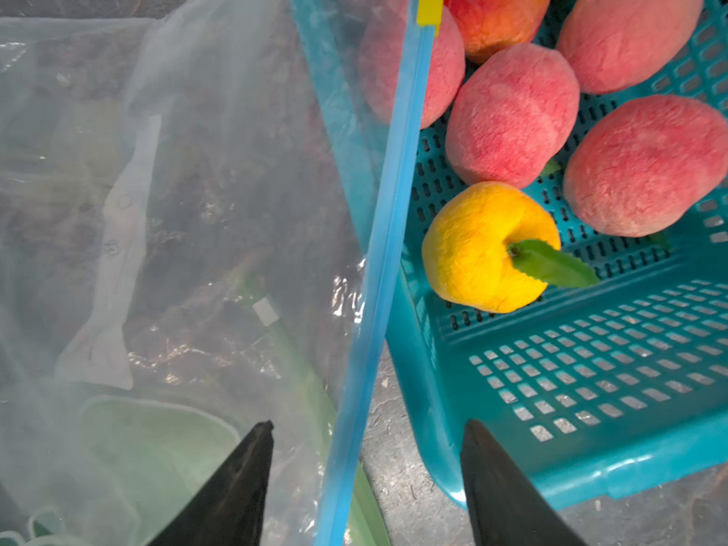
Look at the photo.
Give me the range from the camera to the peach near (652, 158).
About 16.5 centimeters
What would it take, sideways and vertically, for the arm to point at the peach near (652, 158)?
Right 15.3 centimeters; up 6.2 centimeters
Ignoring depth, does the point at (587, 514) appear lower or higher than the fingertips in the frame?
Lower
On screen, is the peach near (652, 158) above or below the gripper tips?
Above
